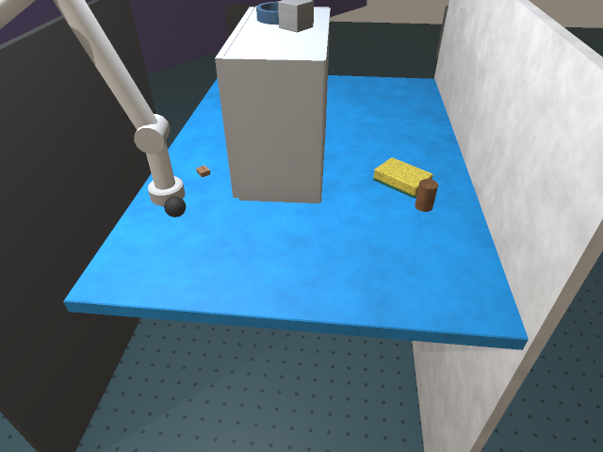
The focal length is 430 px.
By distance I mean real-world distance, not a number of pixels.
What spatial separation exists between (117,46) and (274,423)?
128.2 cm

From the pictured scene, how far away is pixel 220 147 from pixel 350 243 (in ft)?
1.563

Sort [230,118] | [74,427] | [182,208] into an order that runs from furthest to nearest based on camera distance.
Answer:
[74,427] → [182,208] → [230,118]

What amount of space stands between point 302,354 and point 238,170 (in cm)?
87.0

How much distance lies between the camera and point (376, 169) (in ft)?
3.154

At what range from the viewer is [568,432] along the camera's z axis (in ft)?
4.284

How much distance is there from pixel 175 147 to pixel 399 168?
56.7 centimetres

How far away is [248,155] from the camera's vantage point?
851 mm

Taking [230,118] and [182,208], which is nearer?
[230,118]

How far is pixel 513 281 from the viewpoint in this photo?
0.714 m

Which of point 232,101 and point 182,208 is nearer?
point 232,101

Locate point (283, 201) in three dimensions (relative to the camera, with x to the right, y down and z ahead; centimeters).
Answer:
(-3.9, -5.1, 91.8)

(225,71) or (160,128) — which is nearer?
(225,71)

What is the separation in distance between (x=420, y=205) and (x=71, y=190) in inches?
36.23

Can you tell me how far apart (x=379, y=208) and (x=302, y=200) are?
0.530ft

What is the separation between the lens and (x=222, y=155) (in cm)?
106.9

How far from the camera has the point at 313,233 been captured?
839 millimetres

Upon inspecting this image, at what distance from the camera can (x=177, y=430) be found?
1.314 metres

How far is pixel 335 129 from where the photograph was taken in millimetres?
1176

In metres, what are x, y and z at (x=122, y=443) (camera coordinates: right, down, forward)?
(-0.538, 0.654, 1.284)

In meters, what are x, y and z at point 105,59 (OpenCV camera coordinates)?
(-0.332, -0.281, 0.723)

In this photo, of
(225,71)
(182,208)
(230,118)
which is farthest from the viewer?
(182,208)

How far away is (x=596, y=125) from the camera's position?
509 millimetres
